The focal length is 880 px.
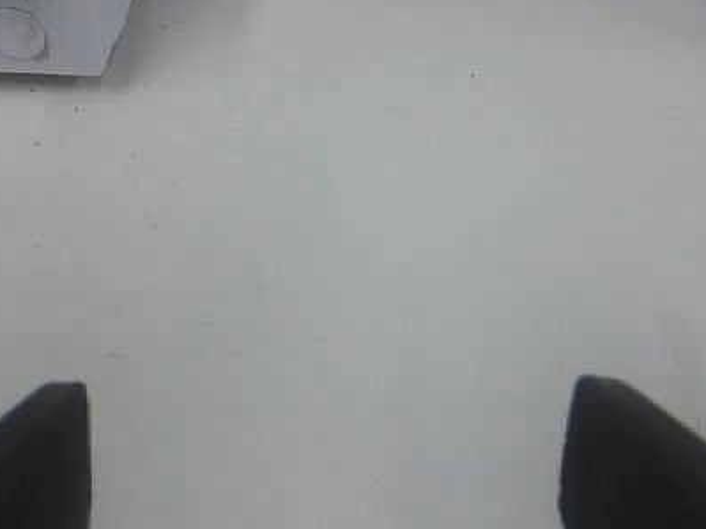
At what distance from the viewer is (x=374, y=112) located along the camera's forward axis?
52.4 cm

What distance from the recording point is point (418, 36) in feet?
1.88

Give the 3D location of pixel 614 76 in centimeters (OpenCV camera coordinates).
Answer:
(16.4, -11.8, 55.7)

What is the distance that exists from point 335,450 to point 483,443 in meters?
0.07

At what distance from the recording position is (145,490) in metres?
0.37

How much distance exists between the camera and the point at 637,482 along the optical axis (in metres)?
0.10

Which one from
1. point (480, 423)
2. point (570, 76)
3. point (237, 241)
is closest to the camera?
point (480, 423)

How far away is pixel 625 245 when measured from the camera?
0.47m

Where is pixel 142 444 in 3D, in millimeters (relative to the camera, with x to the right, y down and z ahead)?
(-91, 78, 385)

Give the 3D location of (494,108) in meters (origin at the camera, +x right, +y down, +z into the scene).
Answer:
(0.086, -0.094, 0.533)

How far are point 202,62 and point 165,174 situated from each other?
0.10 m

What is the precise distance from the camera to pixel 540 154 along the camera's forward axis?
510 mm

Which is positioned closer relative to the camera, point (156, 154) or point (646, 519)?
point (646, 519)

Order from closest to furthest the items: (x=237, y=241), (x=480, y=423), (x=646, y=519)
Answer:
(x=646, y=519), (x=480, y=423), (x=237, y=241)

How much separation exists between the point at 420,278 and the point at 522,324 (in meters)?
0.06

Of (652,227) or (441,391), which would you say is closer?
(441,391)

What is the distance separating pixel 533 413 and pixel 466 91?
0.22 meters

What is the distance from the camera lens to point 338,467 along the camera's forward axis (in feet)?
1.25

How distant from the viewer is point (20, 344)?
41.3cm

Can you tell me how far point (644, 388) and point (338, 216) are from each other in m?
0.17

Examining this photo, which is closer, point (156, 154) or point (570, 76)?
point (156, 154)

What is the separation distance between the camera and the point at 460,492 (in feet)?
1.24

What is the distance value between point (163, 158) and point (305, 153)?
80 mm
